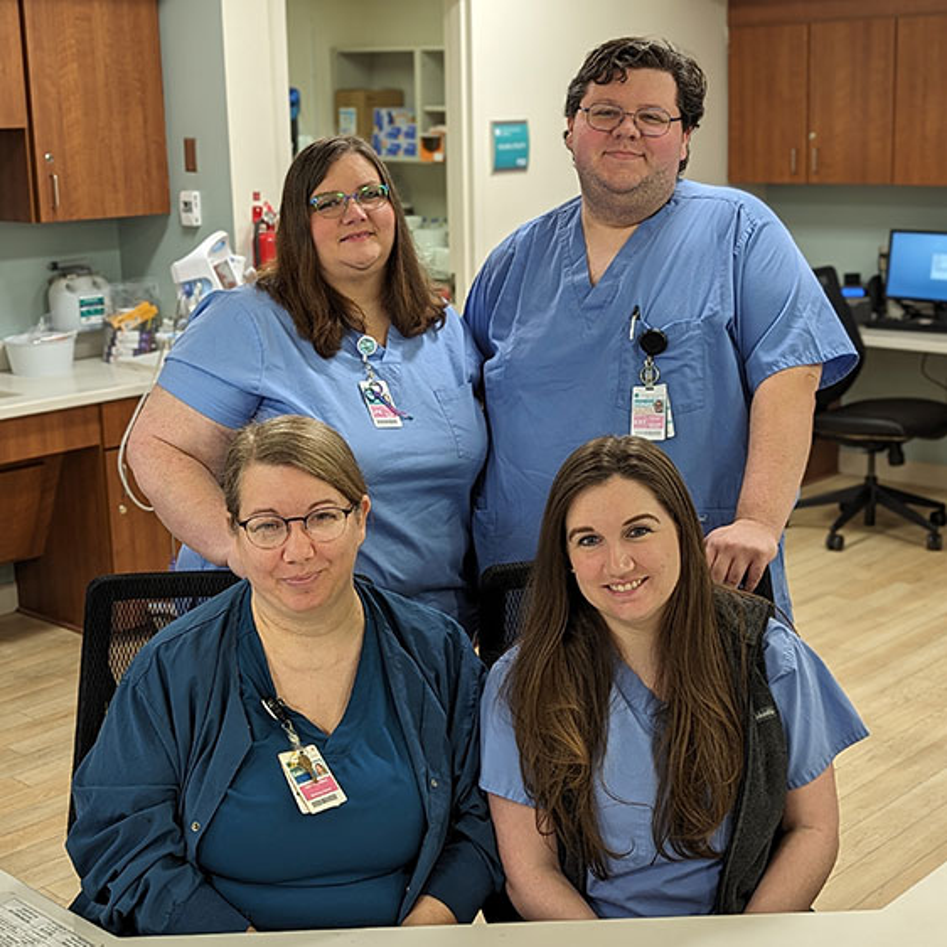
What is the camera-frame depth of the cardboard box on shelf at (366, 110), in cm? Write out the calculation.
Opposite edges: (333, 105), (403, 105)
Actual size across the view ~ 31.3 cm
Apparent size = 403 - 333 = 70 px
Focal length ~ 1410 px
Depth = focal length * actual size / apparent size = 1410 * 31.3 / 70 = 630.5 cm
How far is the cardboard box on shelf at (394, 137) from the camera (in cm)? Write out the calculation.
Opposite edges: (394, 107), (394, 161)
Actual size across the view ~ 23.3 cm
Apparent size = 161 - 107 = 54 px
Depth = focal length * actual size / apparent size = 1410 * 23.3 / 54 = 608.4 cm
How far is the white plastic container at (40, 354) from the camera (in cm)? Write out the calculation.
Opposite edges: (3, 346), (75, 346)
Actual size across the view ~ 22.8 cm
Apparent size = 75 - 3 = 72 px
Depth = focal length * actual size / apparent size = 1410 * 22.8 / 72 = 446.5 cm
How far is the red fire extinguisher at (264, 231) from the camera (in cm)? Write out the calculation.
Opposite edges: (258, 191), (258, 272)
Actual size across the view ~ 25.5 cm
Apparent size = 272 - 191 = 81 px
Depth = focal length * actual size / apparent size = 1410 * 25.5 / 81 = 443.9 cm
